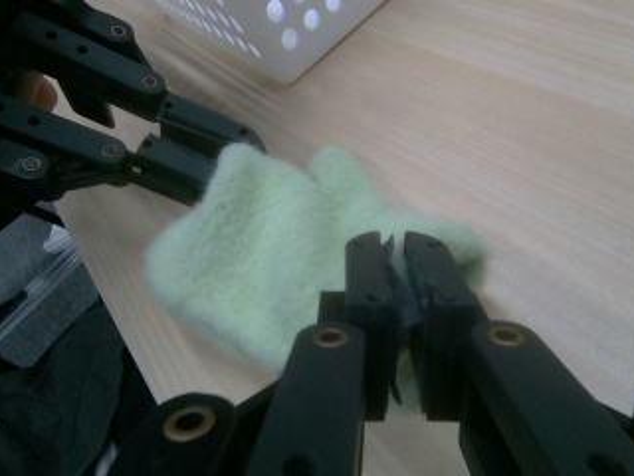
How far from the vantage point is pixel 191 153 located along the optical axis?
163 mm

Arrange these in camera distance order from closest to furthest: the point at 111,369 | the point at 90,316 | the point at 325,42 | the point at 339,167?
the point at 339,167 → the point at 325,42 → the point at 111,369 → the point at 90,316

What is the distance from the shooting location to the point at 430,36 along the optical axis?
206 millimetres

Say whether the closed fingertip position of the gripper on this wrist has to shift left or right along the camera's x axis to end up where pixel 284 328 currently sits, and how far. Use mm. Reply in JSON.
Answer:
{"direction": "left", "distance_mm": 26}

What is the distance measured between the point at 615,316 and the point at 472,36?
0.461 feet

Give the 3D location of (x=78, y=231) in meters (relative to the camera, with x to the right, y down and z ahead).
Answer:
(-0.131, -0.004, 0.247)

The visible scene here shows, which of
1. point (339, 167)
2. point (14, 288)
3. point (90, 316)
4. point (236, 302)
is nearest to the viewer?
point (236, 302)

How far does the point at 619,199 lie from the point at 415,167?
0.238 feet

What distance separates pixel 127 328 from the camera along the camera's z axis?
0.20 meters

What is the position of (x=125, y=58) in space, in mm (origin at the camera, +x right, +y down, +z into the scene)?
(-69, -65, 160)

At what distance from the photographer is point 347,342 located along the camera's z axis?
0.227 feet

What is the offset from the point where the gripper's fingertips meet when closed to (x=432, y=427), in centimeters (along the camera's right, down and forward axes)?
(1.4, 4.4, 0.6)

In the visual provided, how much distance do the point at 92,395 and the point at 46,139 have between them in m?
0.21

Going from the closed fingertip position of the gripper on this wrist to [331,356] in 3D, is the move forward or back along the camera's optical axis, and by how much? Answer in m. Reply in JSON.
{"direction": "back", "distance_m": 0.046}

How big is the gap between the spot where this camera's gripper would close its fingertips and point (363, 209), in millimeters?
37

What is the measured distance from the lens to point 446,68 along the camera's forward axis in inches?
7.53

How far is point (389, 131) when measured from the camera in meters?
0.19

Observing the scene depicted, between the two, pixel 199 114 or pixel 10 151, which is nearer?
pixel 10 151

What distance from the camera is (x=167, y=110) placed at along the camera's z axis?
0.17 metres

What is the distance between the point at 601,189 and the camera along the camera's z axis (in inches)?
5.30

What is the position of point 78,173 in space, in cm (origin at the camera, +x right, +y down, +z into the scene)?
(-8.1, -2.2, 15.3)

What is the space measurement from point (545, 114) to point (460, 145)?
3.4cm

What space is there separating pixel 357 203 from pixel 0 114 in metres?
0.12

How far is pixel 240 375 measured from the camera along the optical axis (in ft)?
0.52

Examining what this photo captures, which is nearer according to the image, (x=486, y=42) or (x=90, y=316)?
(x=486, y=42)

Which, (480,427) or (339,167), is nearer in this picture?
(480,427)

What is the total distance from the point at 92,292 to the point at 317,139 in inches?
47.77
